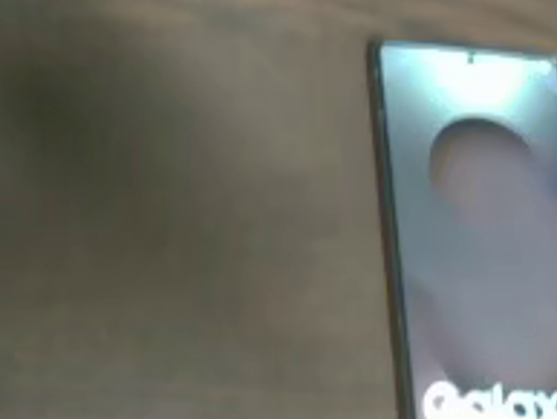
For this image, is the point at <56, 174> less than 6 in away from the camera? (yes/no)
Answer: No.
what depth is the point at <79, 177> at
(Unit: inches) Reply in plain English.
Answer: The estimated depth of the point at <79, 177> from the camera is 11.6 in.
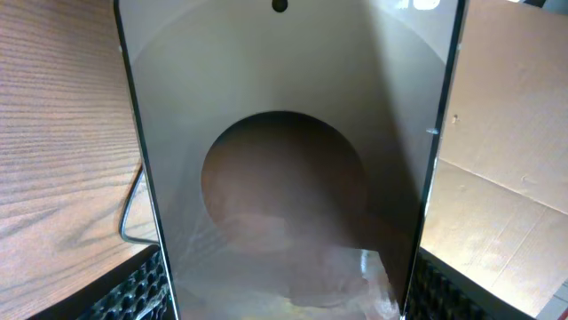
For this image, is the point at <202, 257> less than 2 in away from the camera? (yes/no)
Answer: No.
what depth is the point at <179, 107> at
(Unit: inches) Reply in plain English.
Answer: The estimated depth of the point at <179, 107> from the camera is 2.8 in.
